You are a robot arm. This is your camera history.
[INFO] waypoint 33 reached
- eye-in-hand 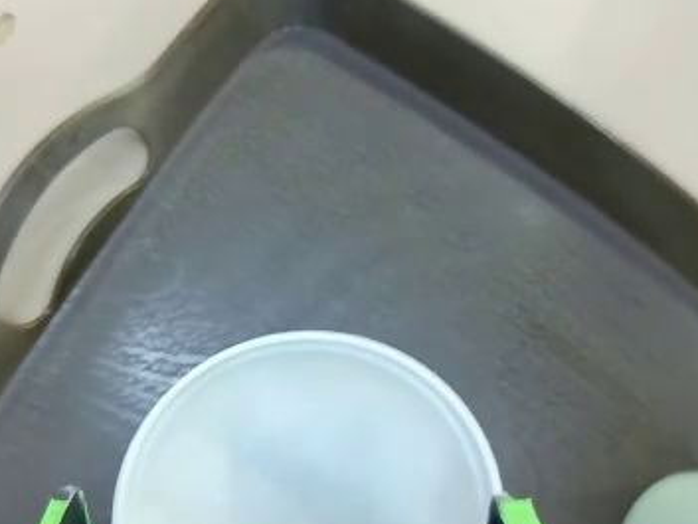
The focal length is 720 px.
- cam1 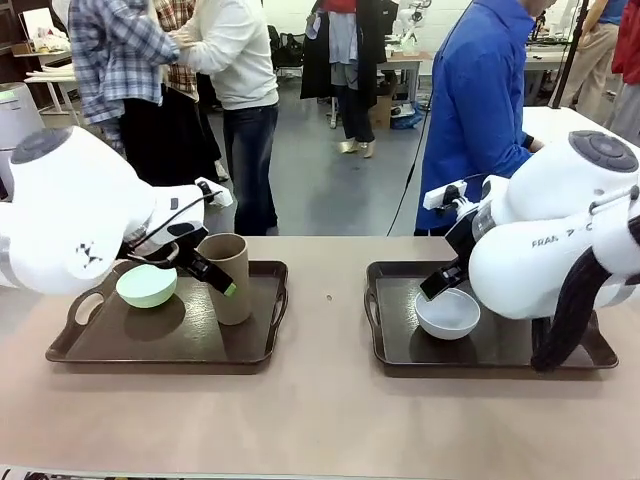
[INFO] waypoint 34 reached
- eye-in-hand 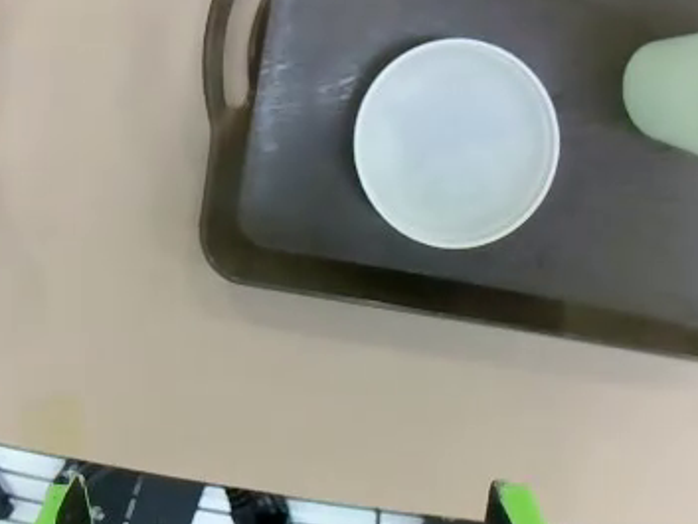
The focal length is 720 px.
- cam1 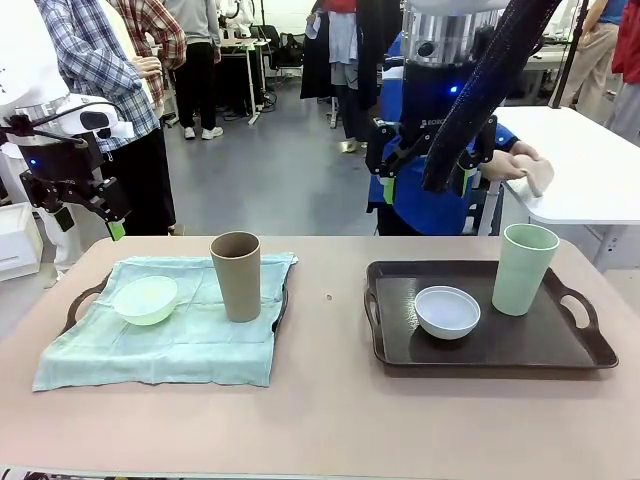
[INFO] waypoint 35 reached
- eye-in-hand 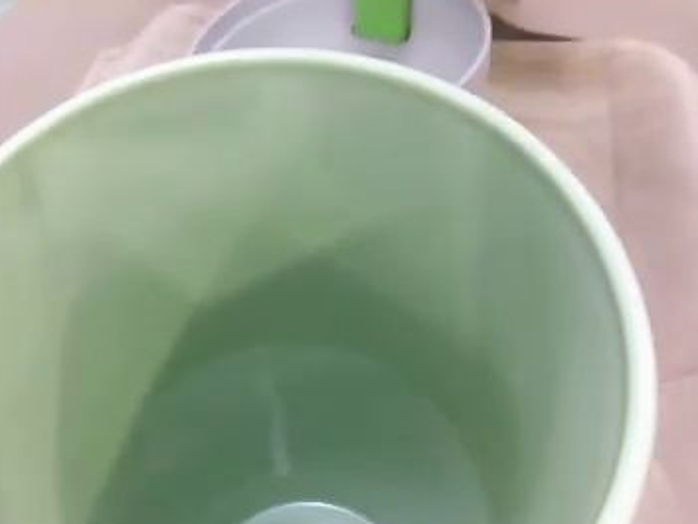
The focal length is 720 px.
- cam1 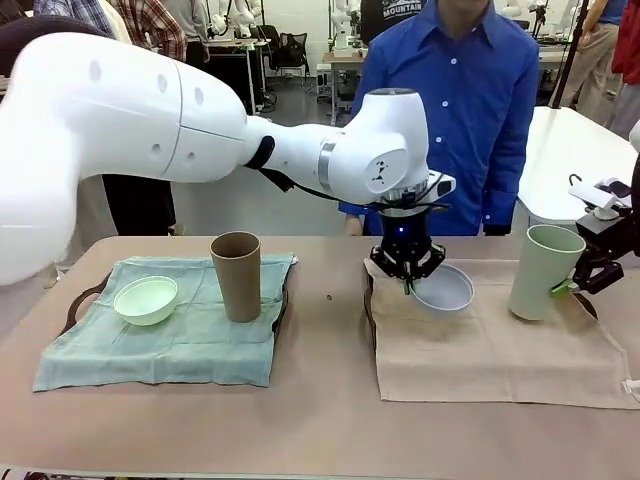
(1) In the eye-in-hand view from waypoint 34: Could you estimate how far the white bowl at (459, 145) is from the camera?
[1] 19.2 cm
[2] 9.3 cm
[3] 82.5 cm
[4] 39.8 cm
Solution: [4]
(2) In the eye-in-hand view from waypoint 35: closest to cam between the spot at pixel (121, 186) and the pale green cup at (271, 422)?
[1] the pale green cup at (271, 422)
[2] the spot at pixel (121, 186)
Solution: [2]
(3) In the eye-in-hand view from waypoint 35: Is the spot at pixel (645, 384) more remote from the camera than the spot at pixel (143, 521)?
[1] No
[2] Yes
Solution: [1]
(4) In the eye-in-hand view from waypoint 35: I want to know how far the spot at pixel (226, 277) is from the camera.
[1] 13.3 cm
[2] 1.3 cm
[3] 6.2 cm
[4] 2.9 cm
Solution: [1]
